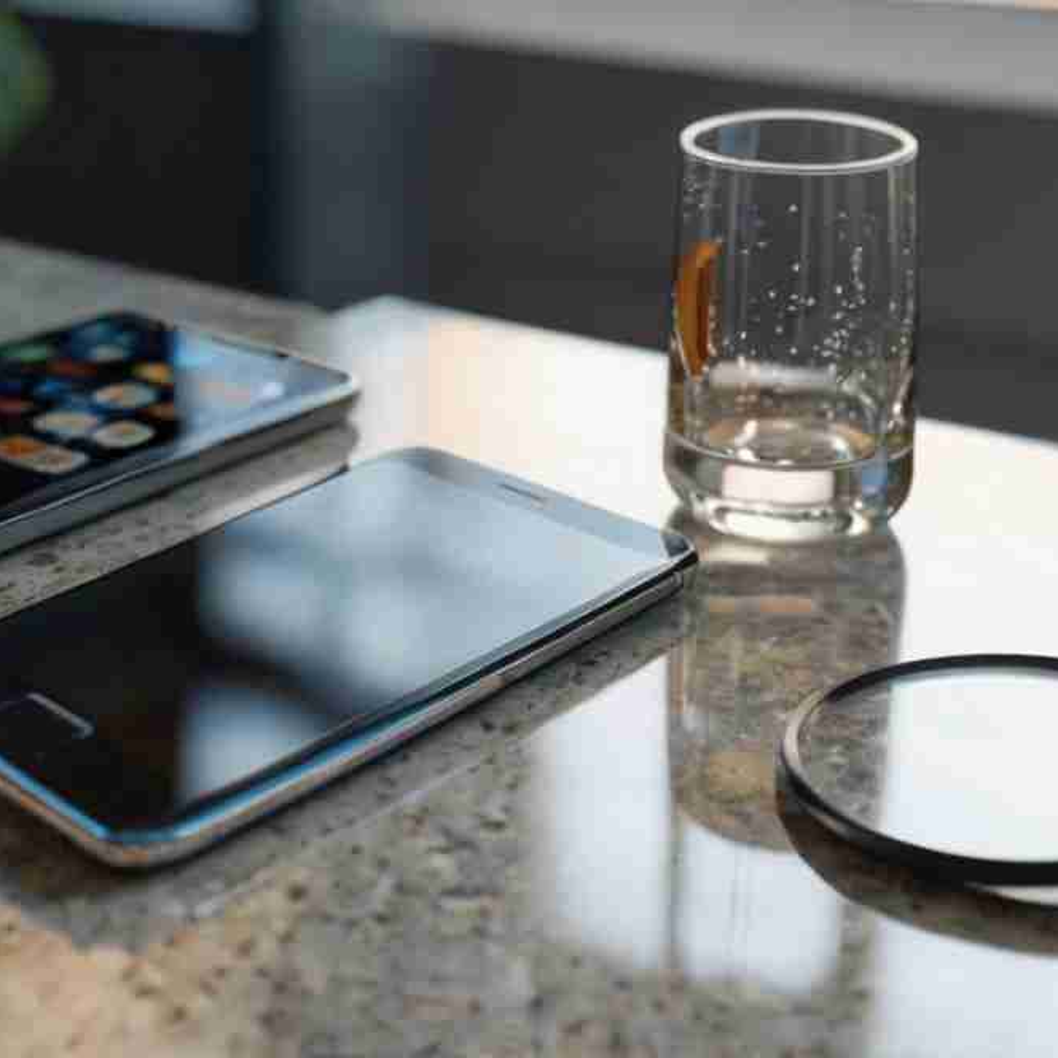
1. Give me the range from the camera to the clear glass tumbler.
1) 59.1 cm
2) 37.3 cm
1) 59.1 cm
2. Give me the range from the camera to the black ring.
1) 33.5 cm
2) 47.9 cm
2) 47.9 cm
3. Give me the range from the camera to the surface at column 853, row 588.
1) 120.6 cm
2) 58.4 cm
2) 58.4 cm
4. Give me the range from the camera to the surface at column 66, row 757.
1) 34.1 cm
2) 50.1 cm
2) 50.1 cm
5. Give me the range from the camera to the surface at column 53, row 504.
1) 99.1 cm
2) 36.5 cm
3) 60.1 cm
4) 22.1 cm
3) 60.1 cm
